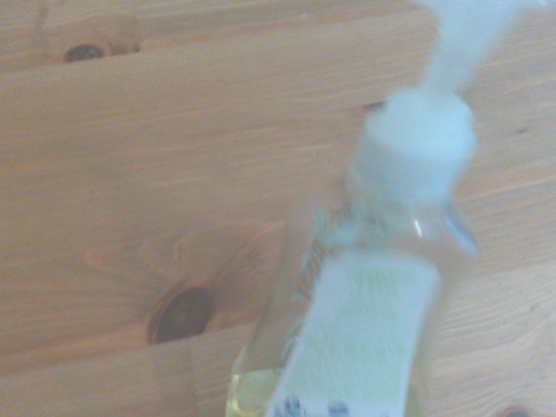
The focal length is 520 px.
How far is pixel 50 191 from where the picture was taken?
25.1 centimetres

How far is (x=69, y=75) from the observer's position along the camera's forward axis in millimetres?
265

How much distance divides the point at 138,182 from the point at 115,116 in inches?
1.42

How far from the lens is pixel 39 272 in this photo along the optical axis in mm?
241

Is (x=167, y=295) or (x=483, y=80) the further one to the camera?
(x=483, y=80)

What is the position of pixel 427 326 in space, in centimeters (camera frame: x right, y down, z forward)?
(7.0, 5.2, 24.4)

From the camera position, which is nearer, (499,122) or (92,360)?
(92,360)

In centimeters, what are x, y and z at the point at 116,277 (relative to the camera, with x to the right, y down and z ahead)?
(-7.3, 2.9, 24.2)

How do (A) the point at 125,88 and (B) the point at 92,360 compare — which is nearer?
(B) the point at 92,360

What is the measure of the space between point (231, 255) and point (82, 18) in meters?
0.146

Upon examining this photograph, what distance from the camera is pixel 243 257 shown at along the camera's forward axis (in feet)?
0.810

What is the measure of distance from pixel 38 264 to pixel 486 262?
20.9 centimetres

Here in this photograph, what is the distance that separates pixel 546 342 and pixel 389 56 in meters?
0.160

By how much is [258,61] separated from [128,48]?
0.067 metres

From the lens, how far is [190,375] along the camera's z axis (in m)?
0.233

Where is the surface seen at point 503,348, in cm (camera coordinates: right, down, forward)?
(10.4, 6.1, 24.3)

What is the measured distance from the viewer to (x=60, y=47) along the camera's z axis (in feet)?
0.881

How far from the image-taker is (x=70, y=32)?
0.271 meters

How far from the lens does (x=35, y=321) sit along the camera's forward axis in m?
0.236

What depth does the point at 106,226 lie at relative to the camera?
248 millimetres
